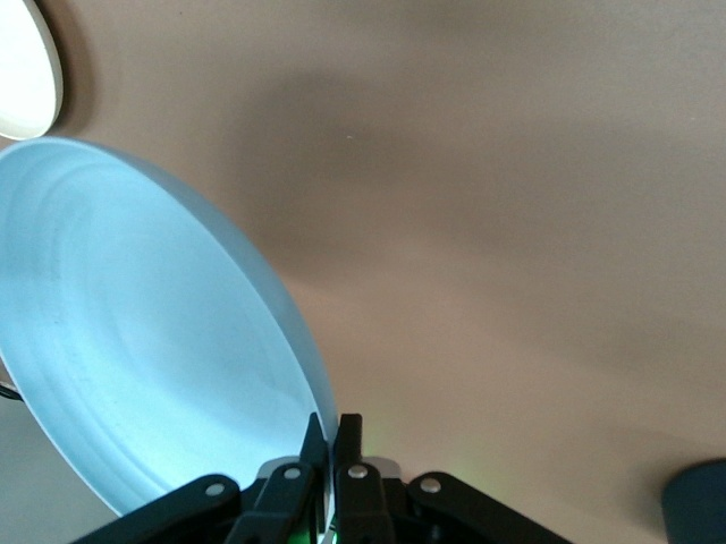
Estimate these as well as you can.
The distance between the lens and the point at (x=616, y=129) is 30 cm.
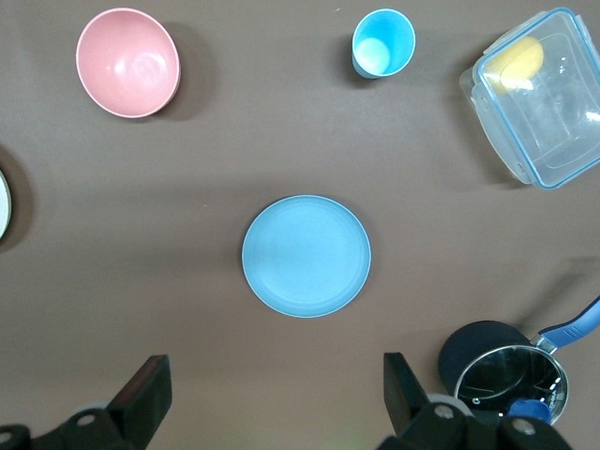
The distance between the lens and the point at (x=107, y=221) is 58 cm.
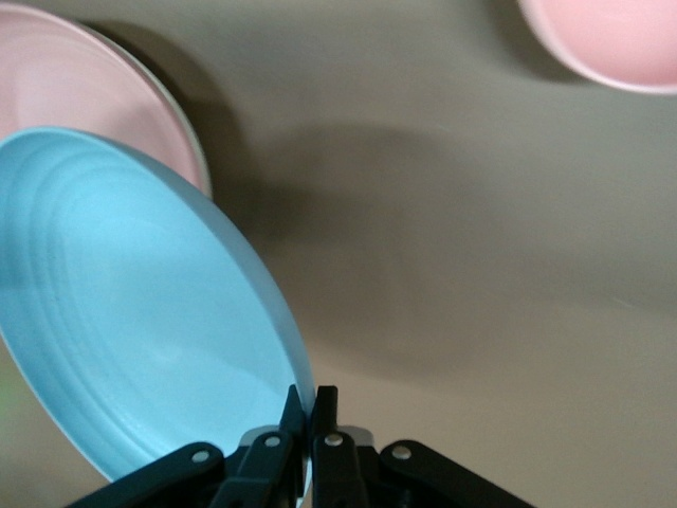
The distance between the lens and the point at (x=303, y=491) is 13 cm.
